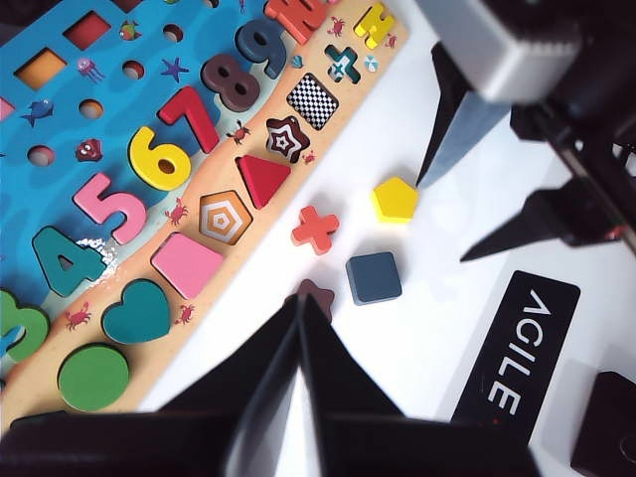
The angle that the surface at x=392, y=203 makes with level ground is 3 deg.
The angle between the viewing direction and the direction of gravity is 23 deg.
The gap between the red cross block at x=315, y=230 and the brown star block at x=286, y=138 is 4cm.
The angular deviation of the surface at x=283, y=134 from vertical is 73 deg.
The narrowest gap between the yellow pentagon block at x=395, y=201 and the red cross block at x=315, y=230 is 3cm.
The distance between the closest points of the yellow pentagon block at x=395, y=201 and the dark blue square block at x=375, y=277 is 3cm.
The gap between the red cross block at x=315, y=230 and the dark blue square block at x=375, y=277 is 2cm.
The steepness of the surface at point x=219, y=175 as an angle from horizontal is 17 deg.
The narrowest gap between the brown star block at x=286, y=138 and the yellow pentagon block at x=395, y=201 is 6cm.
